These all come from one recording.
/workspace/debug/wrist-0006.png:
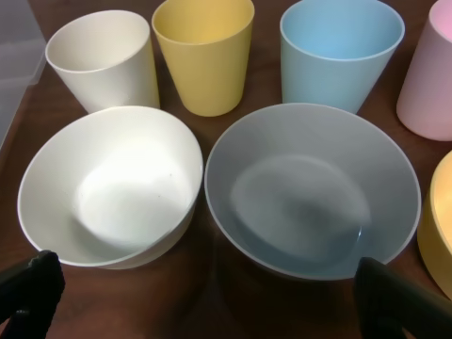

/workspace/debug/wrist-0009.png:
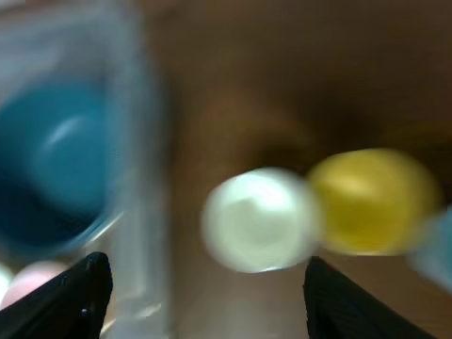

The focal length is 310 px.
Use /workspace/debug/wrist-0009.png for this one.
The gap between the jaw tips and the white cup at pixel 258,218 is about 15 cm.
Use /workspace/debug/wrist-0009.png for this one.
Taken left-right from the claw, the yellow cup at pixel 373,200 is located 13 cm right.
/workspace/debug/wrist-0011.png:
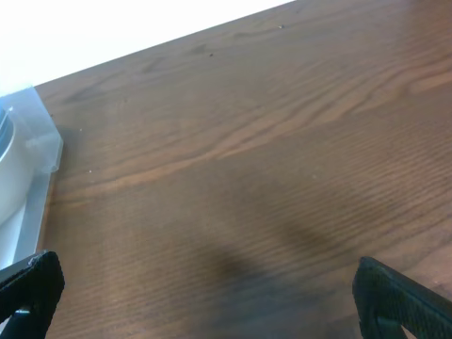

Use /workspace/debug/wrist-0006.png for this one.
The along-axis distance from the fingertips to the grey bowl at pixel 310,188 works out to 13 cm.
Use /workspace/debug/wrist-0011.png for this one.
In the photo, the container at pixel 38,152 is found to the left of the gripper.
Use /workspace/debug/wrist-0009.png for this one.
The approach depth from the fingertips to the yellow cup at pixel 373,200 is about 13 cm.
